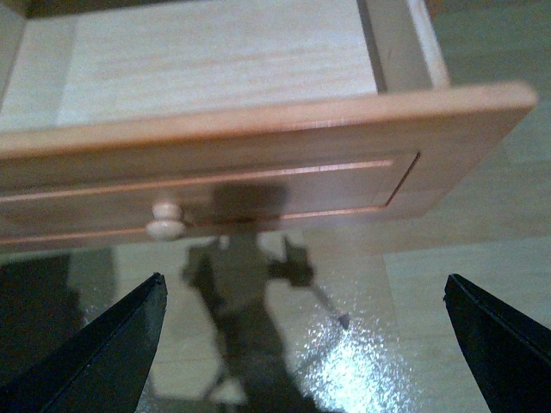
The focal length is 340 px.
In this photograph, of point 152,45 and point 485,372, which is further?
point 152,45

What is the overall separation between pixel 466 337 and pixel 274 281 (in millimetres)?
468

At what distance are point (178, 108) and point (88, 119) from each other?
82 millimetres

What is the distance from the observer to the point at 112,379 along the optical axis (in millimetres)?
73

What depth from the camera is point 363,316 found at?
0.52 meters

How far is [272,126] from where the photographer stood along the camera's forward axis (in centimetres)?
13.6

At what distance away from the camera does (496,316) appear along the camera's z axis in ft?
0.26

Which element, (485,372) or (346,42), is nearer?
(485,372)

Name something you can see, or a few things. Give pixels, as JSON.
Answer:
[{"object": "drawer", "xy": [259, 184]}]

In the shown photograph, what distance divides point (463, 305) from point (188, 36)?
0.33m

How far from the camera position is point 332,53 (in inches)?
12.03

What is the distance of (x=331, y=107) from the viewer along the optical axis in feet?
0.45

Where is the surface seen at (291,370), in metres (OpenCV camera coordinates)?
(0.023, 0.237, 0.505)

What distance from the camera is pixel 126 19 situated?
0.34 m

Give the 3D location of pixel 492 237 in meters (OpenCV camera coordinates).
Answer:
(0.340, 0.043, 0.533)

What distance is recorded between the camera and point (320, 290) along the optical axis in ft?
1.77

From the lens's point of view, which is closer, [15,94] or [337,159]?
[337,159]
